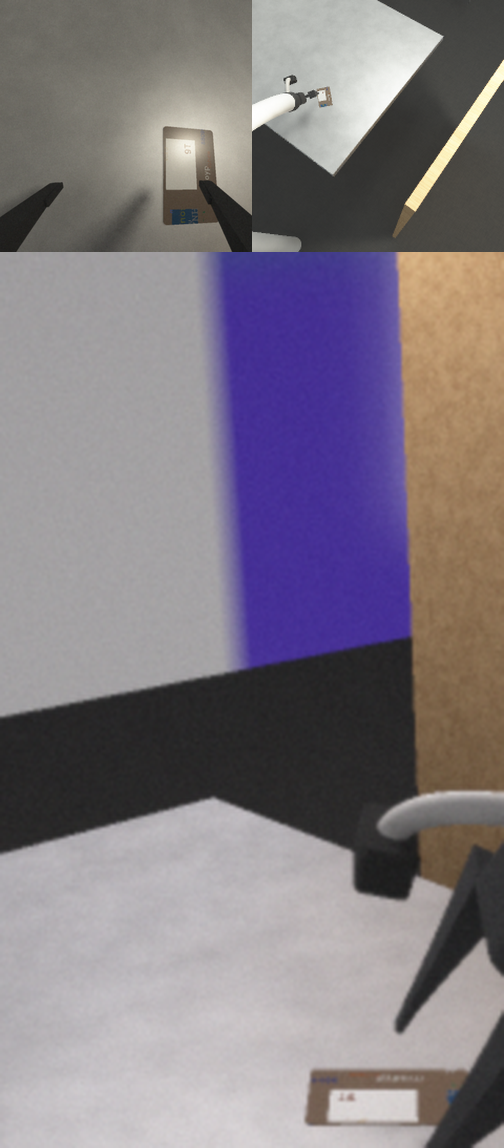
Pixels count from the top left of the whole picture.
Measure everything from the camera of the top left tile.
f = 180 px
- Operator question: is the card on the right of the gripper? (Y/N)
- Y
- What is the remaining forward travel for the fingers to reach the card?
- 0.04m
